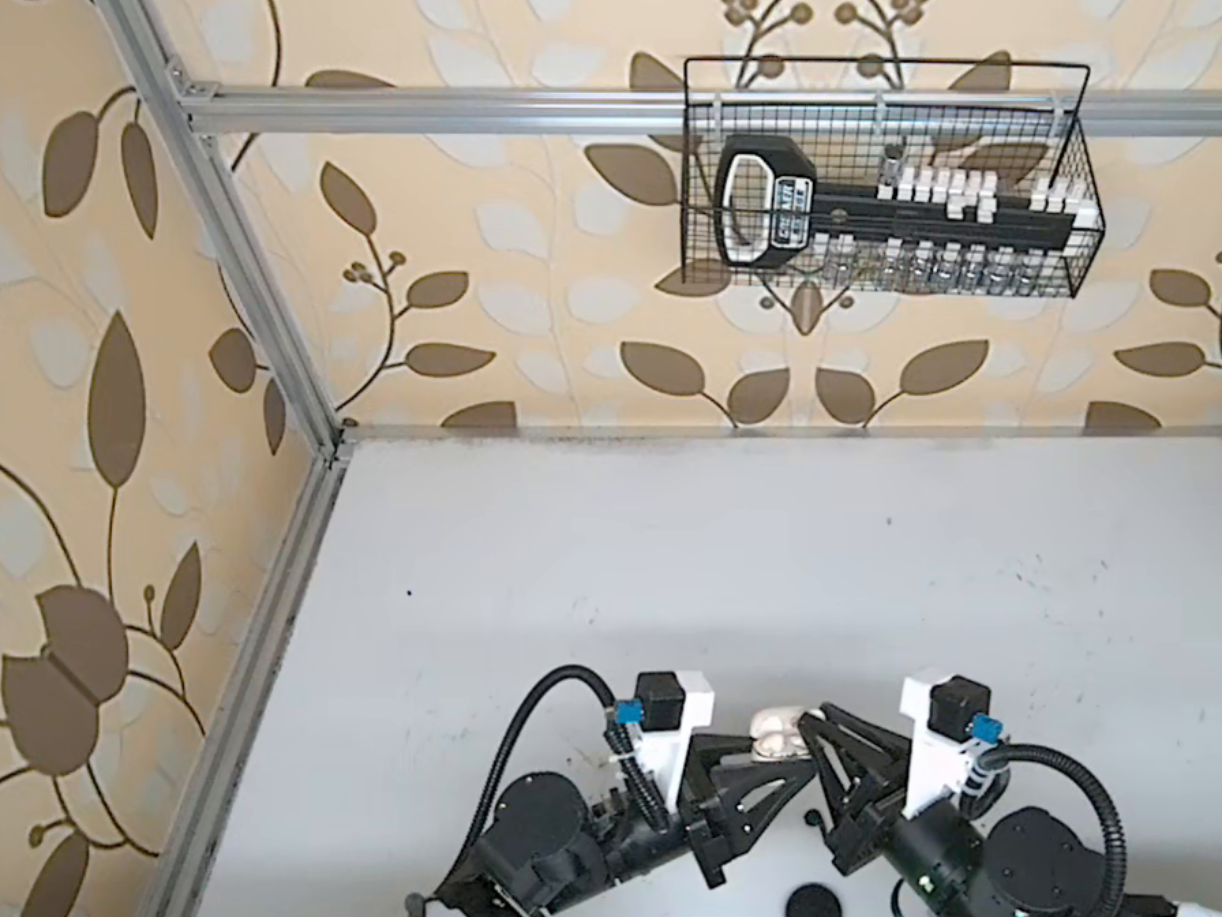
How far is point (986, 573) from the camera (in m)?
1.085
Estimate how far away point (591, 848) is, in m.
0.645
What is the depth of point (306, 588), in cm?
110.0
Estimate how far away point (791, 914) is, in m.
0.852
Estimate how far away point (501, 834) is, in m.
0.605
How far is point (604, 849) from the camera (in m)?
0.666
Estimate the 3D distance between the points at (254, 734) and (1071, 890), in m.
0.799
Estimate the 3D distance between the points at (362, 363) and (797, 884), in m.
0.783
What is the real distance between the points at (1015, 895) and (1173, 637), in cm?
59.1
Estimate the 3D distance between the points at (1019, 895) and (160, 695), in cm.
81.2
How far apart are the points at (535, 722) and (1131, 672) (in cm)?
63.8
